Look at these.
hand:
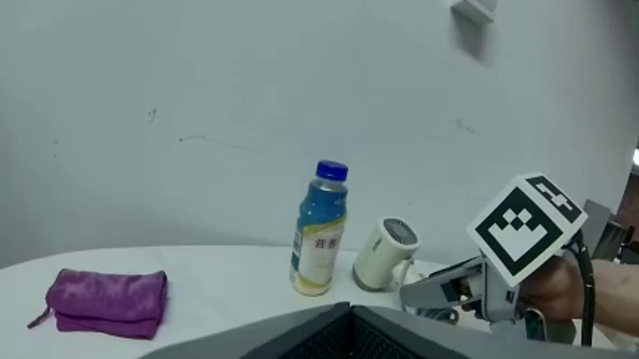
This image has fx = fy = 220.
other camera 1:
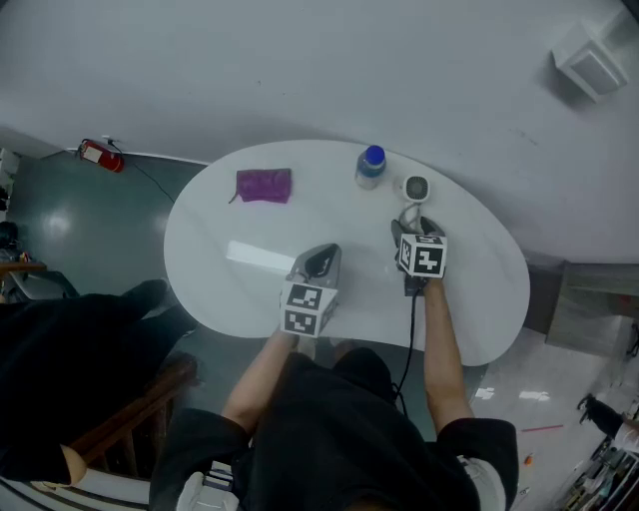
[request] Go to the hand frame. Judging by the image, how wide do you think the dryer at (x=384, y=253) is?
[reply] 7.2cm
